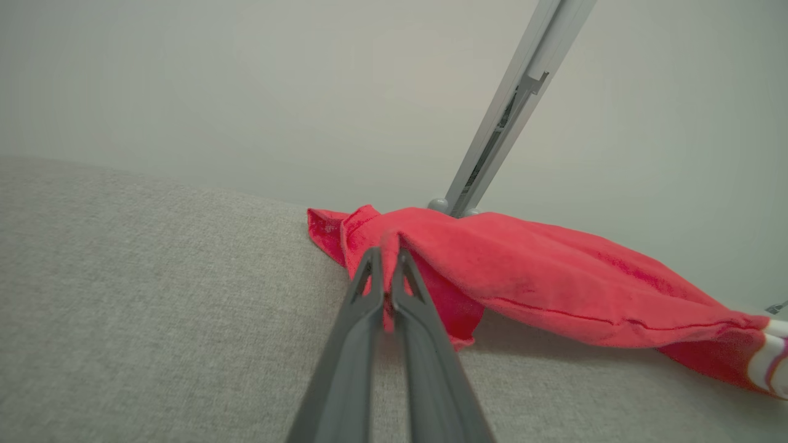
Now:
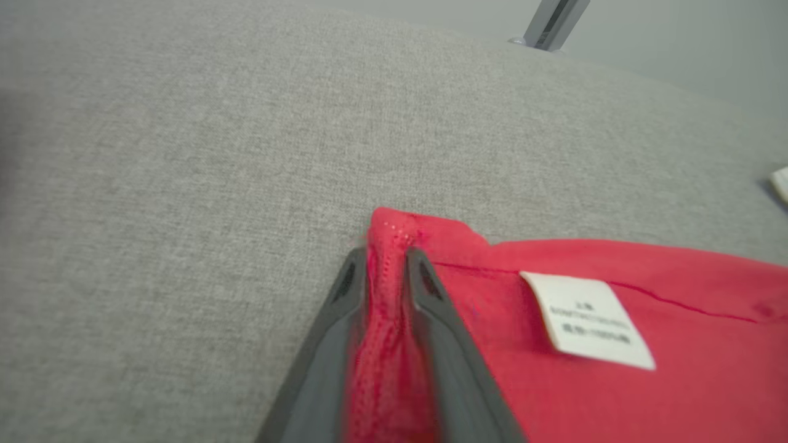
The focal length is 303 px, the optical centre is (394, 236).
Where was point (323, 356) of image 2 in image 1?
on the gripper
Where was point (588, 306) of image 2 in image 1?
out of view
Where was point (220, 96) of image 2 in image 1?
[104, 337]
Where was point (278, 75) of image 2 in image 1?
[172, 307]
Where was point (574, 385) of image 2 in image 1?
out of view
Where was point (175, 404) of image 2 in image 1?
out of view
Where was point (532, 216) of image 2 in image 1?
out of view
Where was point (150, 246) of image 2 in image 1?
out of view
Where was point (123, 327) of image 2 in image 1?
out of view
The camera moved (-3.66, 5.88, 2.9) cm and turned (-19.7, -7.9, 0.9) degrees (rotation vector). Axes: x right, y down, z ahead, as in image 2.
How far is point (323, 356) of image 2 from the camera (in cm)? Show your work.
Match in image 1: it moves with the camera, so can't triangulate
Depth ≈ 6.5 cm
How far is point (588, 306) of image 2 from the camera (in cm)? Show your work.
Match in image 1: out of view, so can't triangulate
Depth ≈ 9.0 cm
